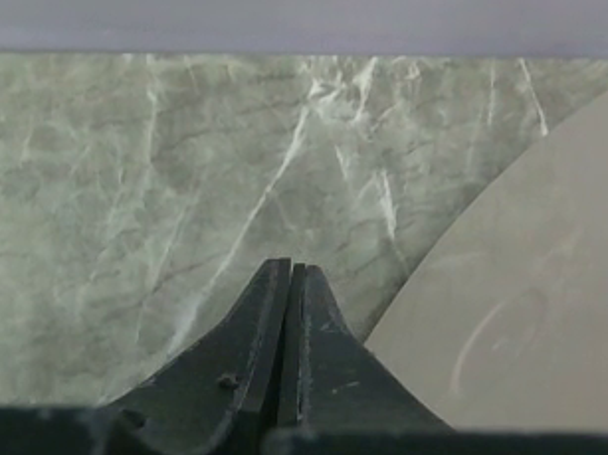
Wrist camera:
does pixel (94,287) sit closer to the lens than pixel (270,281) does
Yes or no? No
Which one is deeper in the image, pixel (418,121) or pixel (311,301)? pixel (418,121)
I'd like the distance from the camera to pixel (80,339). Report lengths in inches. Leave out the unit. 12.0
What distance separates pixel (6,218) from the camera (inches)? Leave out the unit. 12.0
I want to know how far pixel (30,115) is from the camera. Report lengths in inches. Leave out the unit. 12.4
